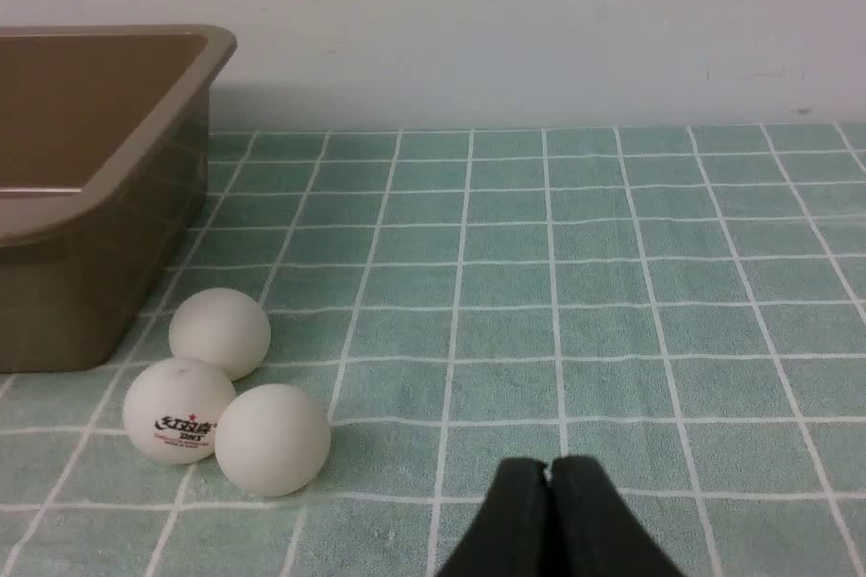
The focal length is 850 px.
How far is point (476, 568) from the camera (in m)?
0.086
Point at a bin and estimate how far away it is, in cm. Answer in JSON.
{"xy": [41, 303], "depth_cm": 34.2}
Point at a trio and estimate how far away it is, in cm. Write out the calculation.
Pixel: (178, 412)
Edge pixels: (170, 358), (327, 456)
Size in pixels = √((327 - 170)² + (456 - 358)²) = 185 px
Actual size ≈ 7.2 cm
Distance from the camera = focal length × actual size / size in pixels = 850 × 7.2 / 185 = 33.1 cm
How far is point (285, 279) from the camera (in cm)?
43.2
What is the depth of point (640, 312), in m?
0.397
